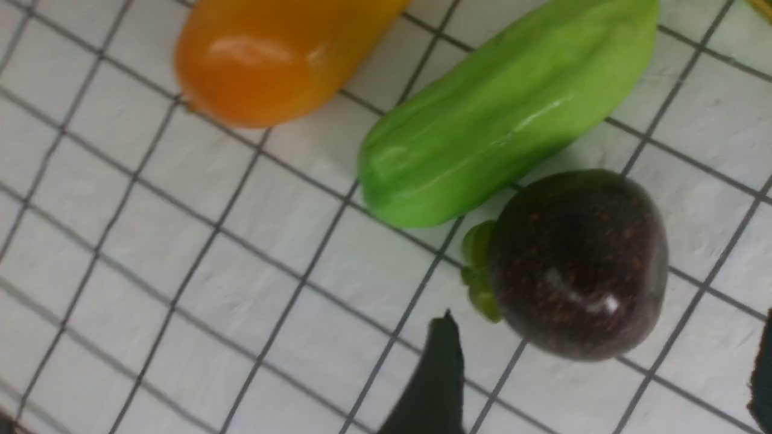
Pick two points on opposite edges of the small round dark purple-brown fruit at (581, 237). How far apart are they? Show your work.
Real span: about 6.3 cm
Edges: (536, 347), (609, 171)
Apparent span = sqrt((609 - 536)^2 + (347 - 171)^2) = 191 px
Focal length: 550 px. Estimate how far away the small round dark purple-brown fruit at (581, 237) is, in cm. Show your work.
Depth = focal length * real span / apparent span = 550 * 6.3 / 191 = 18.1 cm
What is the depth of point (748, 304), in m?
0.213
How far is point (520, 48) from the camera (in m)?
0.194
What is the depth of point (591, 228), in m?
0.170
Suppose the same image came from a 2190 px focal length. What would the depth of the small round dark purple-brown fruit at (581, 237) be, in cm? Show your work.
Depth = focal length * real span / apparent span = 2190 * 6.3 / 191 = 72.2 cm
